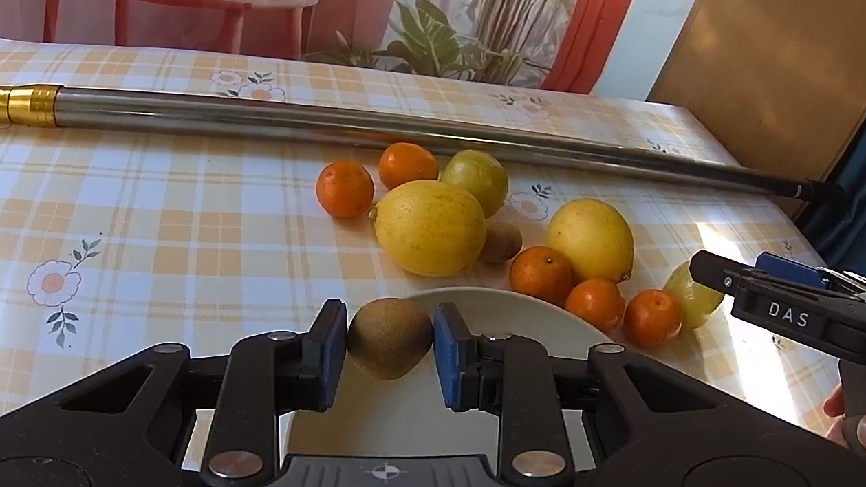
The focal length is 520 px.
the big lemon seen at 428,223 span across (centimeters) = 6.1
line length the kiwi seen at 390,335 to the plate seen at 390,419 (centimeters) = 10.4
